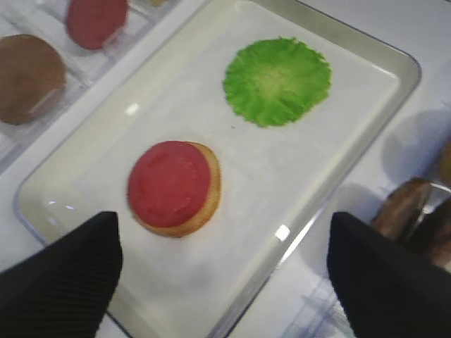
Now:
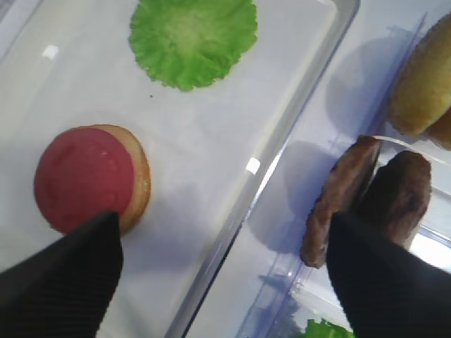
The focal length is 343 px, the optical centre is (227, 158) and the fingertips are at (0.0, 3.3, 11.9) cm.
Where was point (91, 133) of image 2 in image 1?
[183, 147]
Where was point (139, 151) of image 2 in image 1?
[217, 167]
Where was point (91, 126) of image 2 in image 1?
[183, 141]
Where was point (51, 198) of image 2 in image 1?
[140, 193]
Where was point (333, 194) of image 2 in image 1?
[388, 214]
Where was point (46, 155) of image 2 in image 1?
[143, 158]
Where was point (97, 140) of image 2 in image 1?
[186, 153]
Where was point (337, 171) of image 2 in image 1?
[393, 198]
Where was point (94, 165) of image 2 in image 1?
[179, 172]
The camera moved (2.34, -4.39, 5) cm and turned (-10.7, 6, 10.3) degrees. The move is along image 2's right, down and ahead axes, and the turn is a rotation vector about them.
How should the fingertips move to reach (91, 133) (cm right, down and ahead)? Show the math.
Same point in image 1: (183, 147)
Lens distortion: small
Corrected for the turn = (183, 147) rotated by (10.7, -6, -10.3) degrees = (137, 93)
Parallax in x = 137 - 91 = 46 px
Pixels from centre = 137 - 227 = -90 px
Depth = (focal length * move right - pixels from centre * move ahead) / parallax = (343 * 2.34 - (-90) * 5) / 46 = (802.62 - (-450)) / 46 = 1252.62 / 46 = 27.2 cm
Right of the camera = (x - centre x) * depth / focal length = (91 - 227) * 27.2 / 343 = -10.8 cm
Down from the camera = (y - centre y) * depth / focal length = (133 - 158) * 27.2 / 343 = -2.0 cm
Offset = (right, down, depth) - fingertips = (-10.8, -2.0, 27.2) - (0.0, 3.3, 11.9) = (-10.8, -5.3, 15.3) cm
Between the fingers? no
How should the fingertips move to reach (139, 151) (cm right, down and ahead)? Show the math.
Same point in image 1: (217, 167)
Lens distortion: small
Corrected for the turn = (217, 167) rotated by (10.7, -6, -10.3) degrees = (177, 108)
Parallax in y = 108 - 151 = -43 px
Pixels from centre = 108 - 158 = -50 px
Depth = (focal length * move down - pixels from centre * move ahead) / parallax = (343 * (-4.39) - (-50) * 5) / (-43) = (-1505.77 - (-250)) / (-43) = -1255.77 / (-43) = 29.2 cm
Right of the camera = (x - centre x) * depth / focal length = (139 - 227) * 29.2 / 343 = -7.5 cm
Down from the camera = (y - centre y) * depth / focal length = (151 - 158) * 29.2 / 343 = -0.6 cm
Offset = (right, down, depth) - fingertips = (-7.5, -0.6, 29.2) - (0.0, 3.3, 11.9) = (-7.5, -3.9, 17.3) cm
Between the fingers? no
